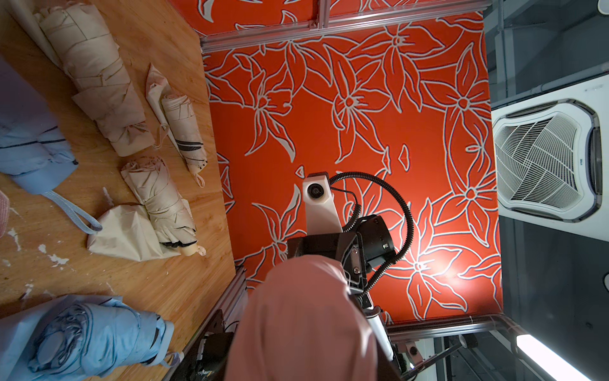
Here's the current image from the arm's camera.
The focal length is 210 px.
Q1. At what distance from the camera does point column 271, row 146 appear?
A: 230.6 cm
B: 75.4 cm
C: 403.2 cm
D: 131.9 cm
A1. B: 75.4 cm

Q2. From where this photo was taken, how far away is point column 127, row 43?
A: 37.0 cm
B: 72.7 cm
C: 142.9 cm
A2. A: 37.0 cm

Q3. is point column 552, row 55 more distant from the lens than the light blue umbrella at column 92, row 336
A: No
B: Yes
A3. B: Yes

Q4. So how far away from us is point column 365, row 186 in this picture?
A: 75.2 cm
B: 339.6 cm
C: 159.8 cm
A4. A: 75.2 cm

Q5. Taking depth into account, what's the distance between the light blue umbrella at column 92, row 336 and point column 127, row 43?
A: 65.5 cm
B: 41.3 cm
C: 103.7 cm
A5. B: 41.3 cm

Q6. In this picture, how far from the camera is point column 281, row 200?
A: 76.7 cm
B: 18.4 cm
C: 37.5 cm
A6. A: 76.7 cm

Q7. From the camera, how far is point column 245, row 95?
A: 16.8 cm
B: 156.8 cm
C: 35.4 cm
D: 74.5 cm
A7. D: 74.5 cm

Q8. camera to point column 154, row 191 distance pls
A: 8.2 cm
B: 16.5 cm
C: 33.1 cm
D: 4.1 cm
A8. C: 33.1 cm

